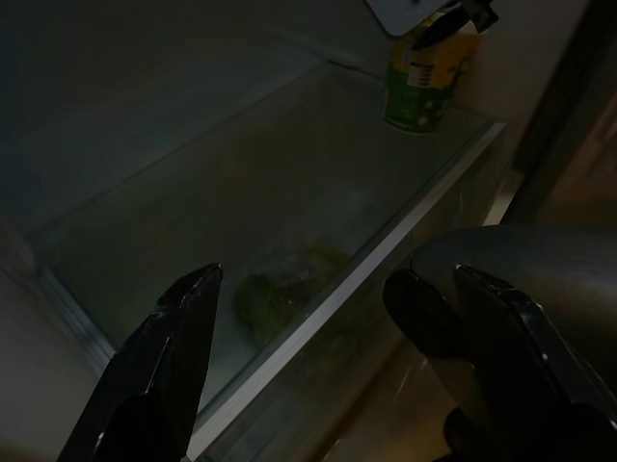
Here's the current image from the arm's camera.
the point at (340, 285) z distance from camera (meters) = 0.327
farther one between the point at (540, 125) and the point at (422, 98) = point at (540, 125)
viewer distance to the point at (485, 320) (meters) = 0.091
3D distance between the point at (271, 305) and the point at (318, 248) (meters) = 0.100
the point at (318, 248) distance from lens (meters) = 0.506
